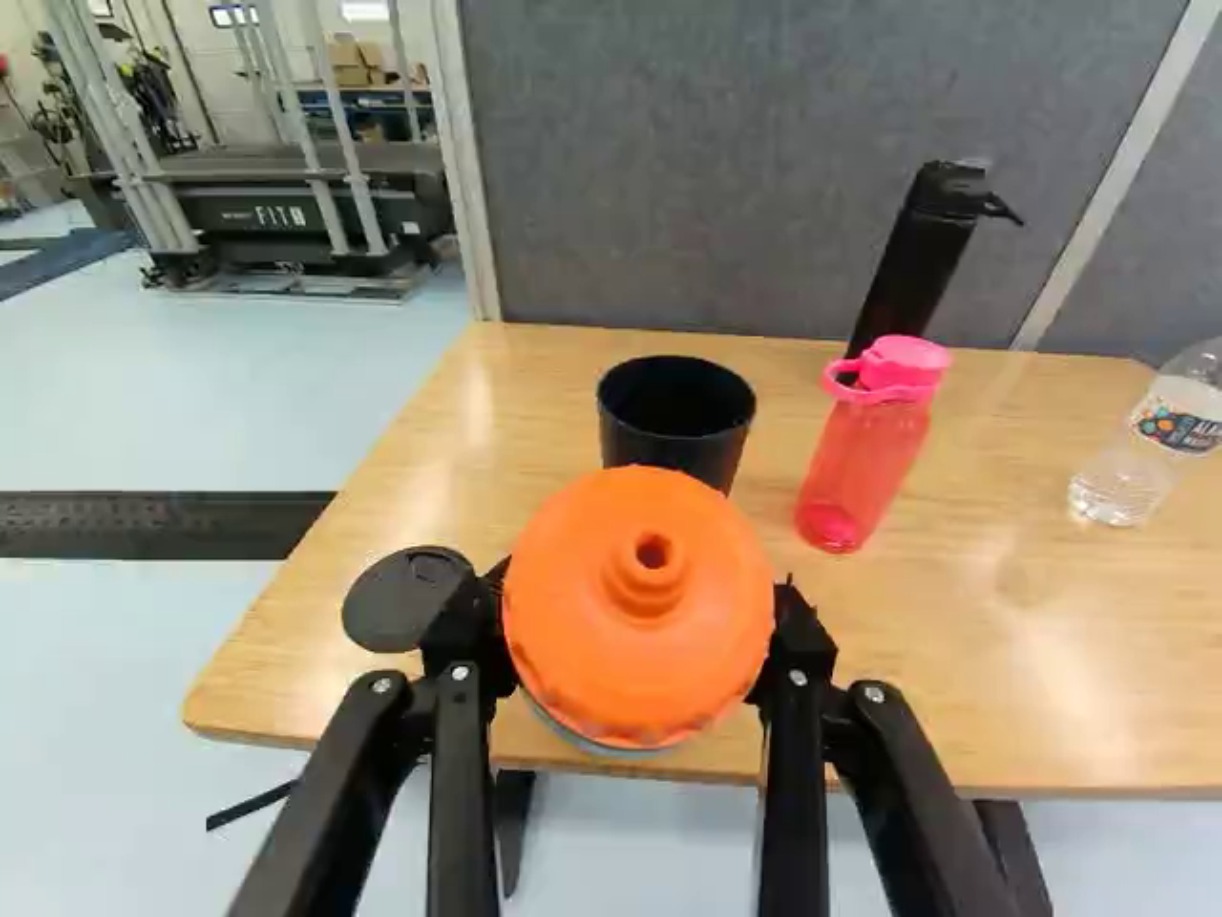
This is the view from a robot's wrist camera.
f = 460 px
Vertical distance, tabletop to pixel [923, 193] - 22 centimeters
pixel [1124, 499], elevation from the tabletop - 3 centimeters
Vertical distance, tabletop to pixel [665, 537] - 22 centimeters
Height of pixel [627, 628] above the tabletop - 21 centimeters
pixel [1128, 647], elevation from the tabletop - 0 centimeters
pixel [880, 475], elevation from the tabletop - 9 centimeters
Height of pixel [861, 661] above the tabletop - 0 centimeters
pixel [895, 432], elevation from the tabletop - 13 centimeters
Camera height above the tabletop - 30 centimeters
